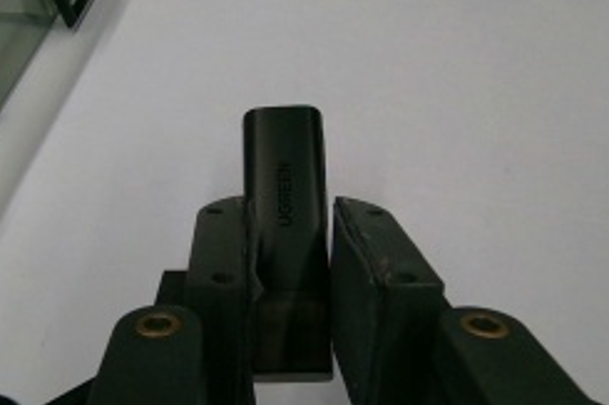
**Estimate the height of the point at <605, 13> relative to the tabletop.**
0.0 centimetres.

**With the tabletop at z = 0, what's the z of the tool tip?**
3.4 centimetres.

